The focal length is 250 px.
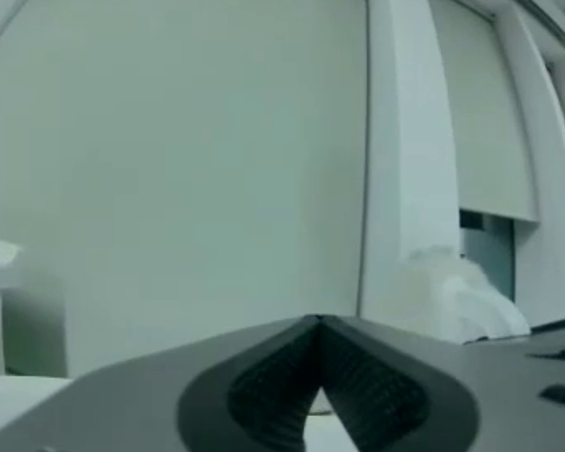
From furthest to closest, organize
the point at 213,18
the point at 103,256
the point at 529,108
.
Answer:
1. the point at 529,108
2. the point at 213,18
3. the point at 103,256

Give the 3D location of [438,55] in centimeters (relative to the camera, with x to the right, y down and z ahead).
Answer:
(52.0, -58.2, 62.1)

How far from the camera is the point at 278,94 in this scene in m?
0.680

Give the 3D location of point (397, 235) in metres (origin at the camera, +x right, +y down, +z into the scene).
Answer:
(0.261, 0.025, 0.533)

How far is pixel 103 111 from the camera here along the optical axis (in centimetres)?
58.7

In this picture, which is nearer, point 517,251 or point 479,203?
point 479,203

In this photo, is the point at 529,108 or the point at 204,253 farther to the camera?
the point at 529,108

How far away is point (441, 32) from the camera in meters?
0.821

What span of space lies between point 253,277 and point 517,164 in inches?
47.21

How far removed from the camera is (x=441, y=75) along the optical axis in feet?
1.987

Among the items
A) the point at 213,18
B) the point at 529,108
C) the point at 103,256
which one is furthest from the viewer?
the point at 529,108

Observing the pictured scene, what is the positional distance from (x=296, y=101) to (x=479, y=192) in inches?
28.75

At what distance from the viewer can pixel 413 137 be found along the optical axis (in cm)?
55.0

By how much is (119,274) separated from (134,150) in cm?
30.7

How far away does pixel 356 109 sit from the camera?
2.360 ft

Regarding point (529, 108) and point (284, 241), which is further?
point (529, 108)

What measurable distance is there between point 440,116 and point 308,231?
508 millimetres

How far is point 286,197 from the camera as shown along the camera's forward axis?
650 mm

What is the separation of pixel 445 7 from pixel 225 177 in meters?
1.499

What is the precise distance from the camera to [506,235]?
3.263 feet

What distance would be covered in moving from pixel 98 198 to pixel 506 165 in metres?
1.429

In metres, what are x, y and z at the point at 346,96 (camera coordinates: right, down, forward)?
(0.198, -0.420, 0.718)

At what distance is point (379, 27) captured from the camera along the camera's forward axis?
0.680 m
